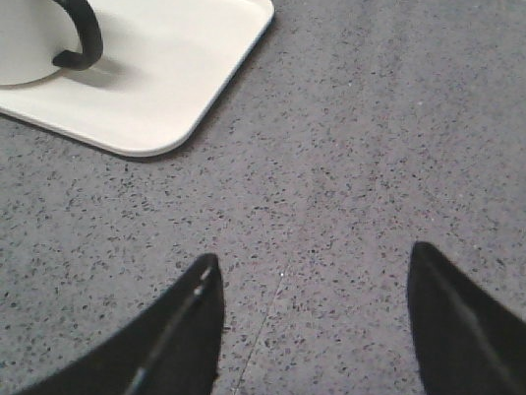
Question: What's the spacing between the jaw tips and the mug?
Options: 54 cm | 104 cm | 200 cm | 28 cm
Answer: 28 cm

